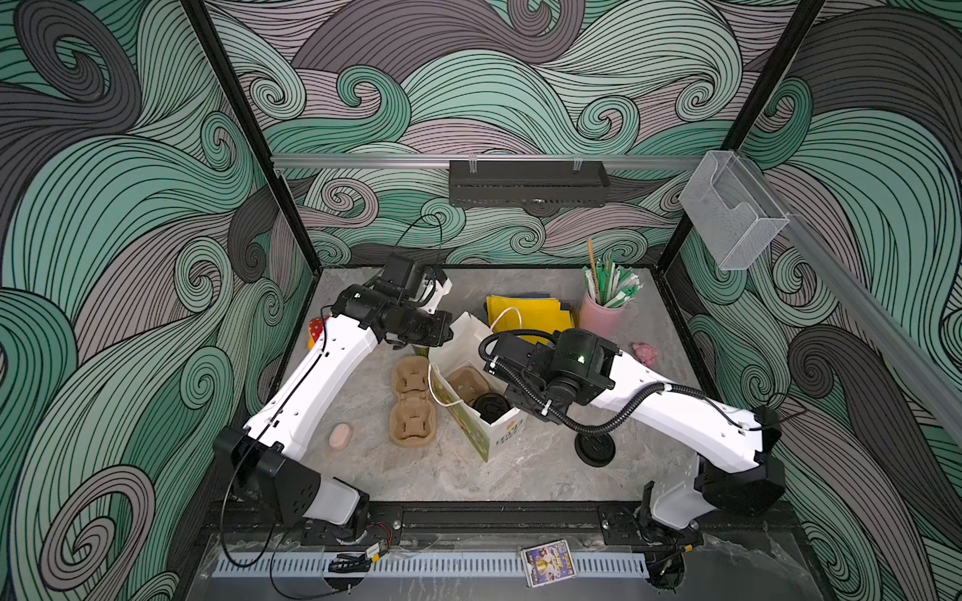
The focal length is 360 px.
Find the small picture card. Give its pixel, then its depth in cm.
(545, 563), 69.3 cm
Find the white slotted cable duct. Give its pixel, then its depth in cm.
(453, 564), 71.1 cm
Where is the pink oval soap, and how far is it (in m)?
(340, 435), 0.848 m
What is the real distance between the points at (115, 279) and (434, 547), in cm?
73.3
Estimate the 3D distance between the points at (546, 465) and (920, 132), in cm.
86.4
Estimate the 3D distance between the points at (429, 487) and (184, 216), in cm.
74.5
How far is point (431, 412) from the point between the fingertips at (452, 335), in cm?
22.0
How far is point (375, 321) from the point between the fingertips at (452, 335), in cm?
27.2
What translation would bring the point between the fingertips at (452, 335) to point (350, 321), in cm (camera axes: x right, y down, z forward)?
-12.3, -4.8, -25.8
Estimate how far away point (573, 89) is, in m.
0.845
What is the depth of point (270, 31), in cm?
76.5
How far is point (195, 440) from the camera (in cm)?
73.7
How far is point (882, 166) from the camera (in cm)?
60.3
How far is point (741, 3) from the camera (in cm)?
73.0
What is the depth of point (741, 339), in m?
0.921
